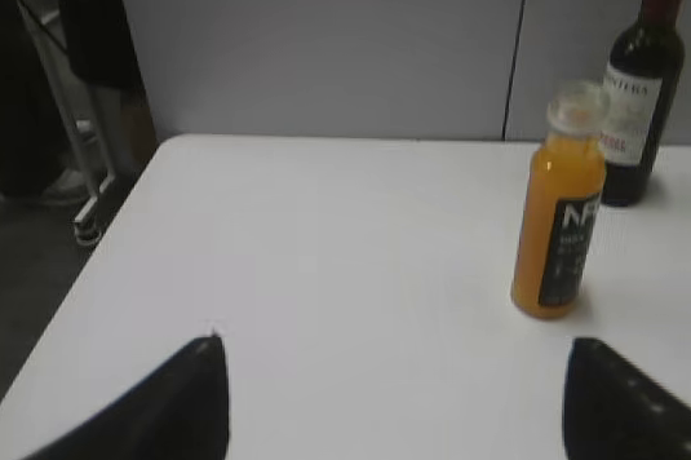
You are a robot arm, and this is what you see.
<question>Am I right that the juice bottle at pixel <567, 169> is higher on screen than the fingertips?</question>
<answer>Yes.</answer>
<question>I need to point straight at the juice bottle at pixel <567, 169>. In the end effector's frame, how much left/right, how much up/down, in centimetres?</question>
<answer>It's 12.6 centimetres right and 5.5 centimetres down in the gripper's frame.</answer>
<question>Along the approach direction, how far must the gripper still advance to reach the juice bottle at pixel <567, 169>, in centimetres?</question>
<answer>33.3 centimetres ahead.</answer>
